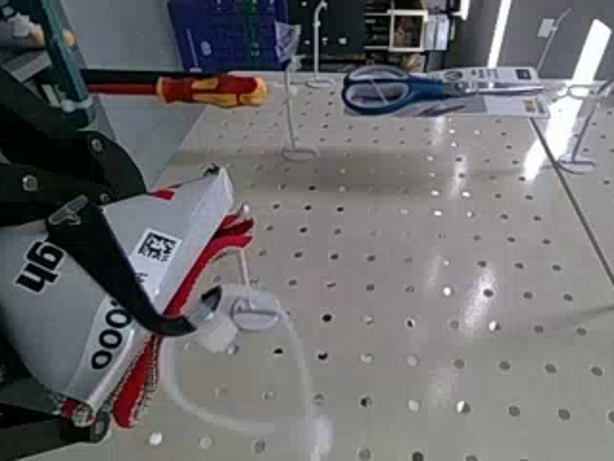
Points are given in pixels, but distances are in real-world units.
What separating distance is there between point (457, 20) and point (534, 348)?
615.3cm

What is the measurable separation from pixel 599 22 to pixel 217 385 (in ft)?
11.52

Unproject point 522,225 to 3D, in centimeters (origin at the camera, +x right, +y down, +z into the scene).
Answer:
(18.6, -0.4, 34.1)

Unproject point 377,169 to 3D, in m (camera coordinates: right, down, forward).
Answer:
(0.071, -0.061, 0.412)

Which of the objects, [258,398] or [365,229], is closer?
[258,398]

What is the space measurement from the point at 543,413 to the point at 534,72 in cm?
29.1

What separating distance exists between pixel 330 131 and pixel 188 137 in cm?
15.9

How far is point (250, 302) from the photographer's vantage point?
29.9 cm

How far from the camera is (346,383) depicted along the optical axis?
9.93 inches

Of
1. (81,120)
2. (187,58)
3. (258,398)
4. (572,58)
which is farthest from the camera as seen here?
(572,58)

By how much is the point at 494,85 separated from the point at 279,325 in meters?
0.27

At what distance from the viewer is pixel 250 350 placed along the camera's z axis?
10.77 inches

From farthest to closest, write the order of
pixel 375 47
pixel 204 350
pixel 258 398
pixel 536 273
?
pixel 375 47
pixel 536 273
pixel 204 350
pixel 258 398

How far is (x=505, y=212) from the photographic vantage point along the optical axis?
35.5 cm

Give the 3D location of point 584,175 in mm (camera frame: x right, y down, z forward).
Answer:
(274, -55, 386)

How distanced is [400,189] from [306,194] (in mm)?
89

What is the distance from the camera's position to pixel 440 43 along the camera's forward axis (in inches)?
209.95

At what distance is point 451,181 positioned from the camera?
1.283 ft

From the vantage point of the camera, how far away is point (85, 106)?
1.069ft

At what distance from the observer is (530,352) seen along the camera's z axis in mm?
256

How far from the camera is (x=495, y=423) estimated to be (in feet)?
0.74

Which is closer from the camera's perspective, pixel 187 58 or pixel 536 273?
pixel 536 273

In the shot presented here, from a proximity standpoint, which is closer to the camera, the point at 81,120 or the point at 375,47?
the point at 81,120
